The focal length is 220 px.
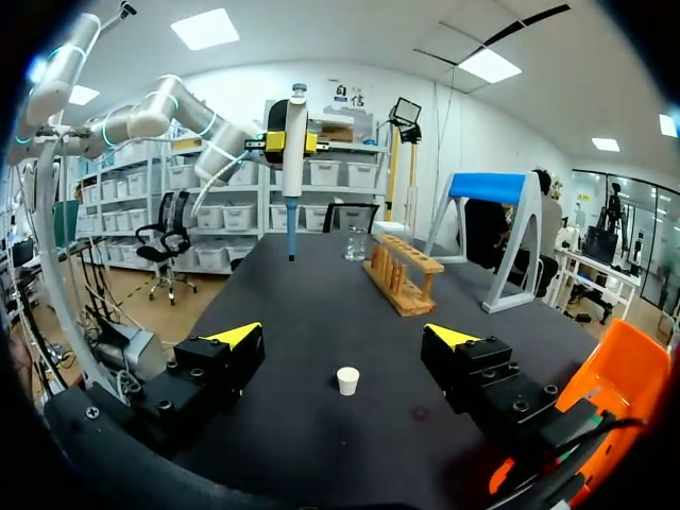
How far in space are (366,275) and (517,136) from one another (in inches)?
164.42

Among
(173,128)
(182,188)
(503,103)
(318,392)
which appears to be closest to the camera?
(318,392)

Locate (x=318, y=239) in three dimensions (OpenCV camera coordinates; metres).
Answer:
(-0.098, -0.037, 0.835)

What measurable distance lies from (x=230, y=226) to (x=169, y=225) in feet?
2.062

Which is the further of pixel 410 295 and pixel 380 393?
pixel 410 295

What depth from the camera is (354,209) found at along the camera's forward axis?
2.040 m

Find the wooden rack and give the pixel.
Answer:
(404,274)

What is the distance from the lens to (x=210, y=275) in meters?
2.157

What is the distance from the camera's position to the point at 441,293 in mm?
425

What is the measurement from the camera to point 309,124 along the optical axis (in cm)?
203.5

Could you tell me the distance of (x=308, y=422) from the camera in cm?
15.4

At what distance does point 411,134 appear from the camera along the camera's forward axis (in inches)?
80.25

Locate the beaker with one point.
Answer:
(356, 244)

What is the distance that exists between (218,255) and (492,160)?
12.678ft

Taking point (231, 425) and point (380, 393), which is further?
point (380, 393)

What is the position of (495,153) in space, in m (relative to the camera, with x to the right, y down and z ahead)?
(2.359, -1.497, 2.686)

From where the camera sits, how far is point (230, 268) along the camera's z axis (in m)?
2.065

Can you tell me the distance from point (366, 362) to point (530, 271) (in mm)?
404

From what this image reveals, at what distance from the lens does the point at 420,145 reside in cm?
250.5
